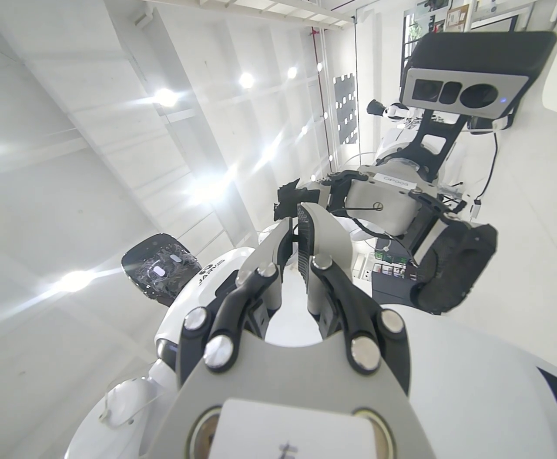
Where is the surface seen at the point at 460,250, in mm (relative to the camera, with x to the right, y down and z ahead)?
(110, 24, 130)

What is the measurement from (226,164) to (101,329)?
272.8cm

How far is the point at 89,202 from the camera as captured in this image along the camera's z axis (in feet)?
7.21

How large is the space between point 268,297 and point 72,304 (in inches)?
124.45

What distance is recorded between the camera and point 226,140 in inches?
135.75

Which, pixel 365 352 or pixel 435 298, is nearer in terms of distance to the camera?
pixel 365 352

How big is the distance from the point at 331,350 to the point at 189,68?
12.659ft

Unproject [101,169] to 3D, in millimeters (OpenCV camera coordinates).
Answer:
(-2257, -523, 2257)

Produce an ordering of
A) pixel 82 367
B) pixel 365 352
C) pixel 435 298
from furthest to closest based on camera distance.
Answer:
pixel 82 367 > pixel 435 298 > pixel 365 352

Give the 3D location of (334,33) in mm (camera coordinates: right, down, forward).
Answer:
(1174, -5379, 5760)

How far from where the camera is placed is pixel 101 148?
199.3 cm

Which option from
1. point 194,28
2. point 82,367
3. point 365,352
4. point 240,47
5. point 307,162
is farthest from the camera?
point 307,162

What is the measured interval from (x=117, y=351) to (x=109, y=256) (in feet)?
4.20

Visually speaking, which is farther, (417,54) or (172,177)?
(172,177)

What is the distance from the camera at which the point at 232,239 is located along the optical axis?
4.03m

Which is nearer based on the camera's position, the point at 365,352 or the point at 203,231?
the point at 365,352

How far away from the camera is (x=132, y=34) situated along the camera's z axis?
97.89 inches

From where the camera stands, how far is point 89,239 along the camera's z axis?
7.187ft

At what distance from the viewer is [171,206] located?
274.1cm

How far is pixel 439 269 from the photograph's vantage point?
0.14 metres

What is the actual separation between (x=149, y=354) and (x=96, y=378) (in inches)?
21.72

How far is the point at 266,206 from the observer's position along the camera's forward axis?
16.209 feet
